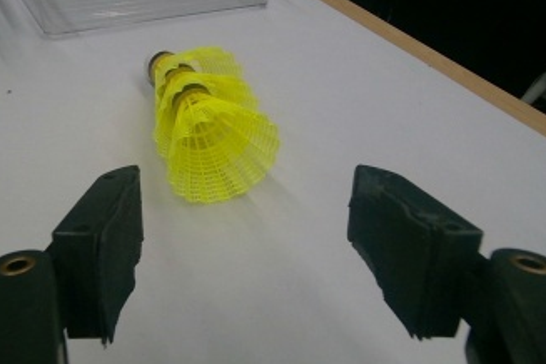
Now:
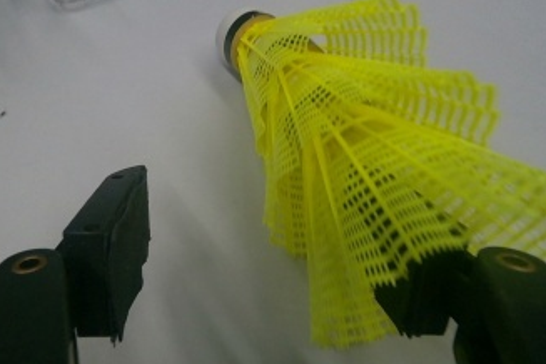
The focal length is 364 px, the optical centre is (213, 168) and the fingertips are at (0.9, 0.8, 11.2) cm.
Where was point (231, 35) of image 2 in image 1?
[151, 63]
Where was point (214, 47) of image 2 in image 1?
[142, 70]
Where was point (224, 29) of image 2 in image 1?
[148, 60]
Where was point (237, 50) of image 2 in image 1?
[155, 71]
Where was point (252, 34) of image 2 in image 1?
[162, 62]
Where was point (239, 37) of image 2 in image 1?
[156, 64]
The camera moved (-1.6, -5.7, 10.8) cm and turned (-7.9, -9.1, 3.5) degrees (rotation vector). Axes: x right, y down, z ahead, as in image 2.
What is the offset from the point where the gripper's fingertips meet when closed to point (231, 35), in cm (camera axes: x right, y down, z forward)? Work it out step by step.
Match in image 1: (151, 63)
Lens distortion: small
Corrected for the turn = (151, 63) rotated by (7.9, 9.1, -3.5) degrees = (200, 11)
Disparity in x = 200 - 231 = -31 px
Pixels from centre = 200 - 213 = -13 px
Depth = (focal length * move right - pixels from centre * move ahead) / disparity = (364 * (-1.6) - (-13) * 10.8) / (-31) = (-582.4 - (-140.4)) / (-31) = -442 / (-31) = 14.3 cm
Right of the camera = (x - centre x) * depth / focal length = (231 - 213) * 14.3 / 364 = 0.7 cm
Down from the camera = (y - centre y) * depth / focal length = (35 - 168) * 14.3 / 364 = -5.2 cm
Offset = (right, down, depth) - fingertips = (0.7, -5.2, 14.3) - (0.9, 0.8, 11.2) = (-0.2, -6.0, 3.1) cm
Between the fingers? no
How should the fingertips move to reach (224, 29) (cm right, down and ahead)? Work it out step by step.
Match in image 1: (148, 60)
Lens distortion: small
Corrected for the turn = (148, 60) rotated by (7.9, 9.1, -3.5) degrees = (197, 8)
Disparity in x = 197 - 224 = -27 px
Pixels from centre = 197 - 213 = -16 px
Depth = (focal length * move right - pixels from centre * move ahead) / disparity = (364 * (-1.6) - (-16) * 10.8) / (-27) = (-582.4 - (-172.8)) / (-27) = -409.6 / (-27) = 15.2 cm
Right of the camera = (x - centre x) * depth / focal length = (224 - 213) * 15.2 / 364 = 0.5 cm
Down from the camera = (y - centre y) * depth / focal length = (29 - 168) * 15.2 / 364 = -5.8 cm
Offset = (right, down, depth) - fingertips = (0.5, -5.8, 15.2) - (0.9, 0.8, 11.2) = (-0.4, -6.6, 4.0) cm
Between the fingers? no
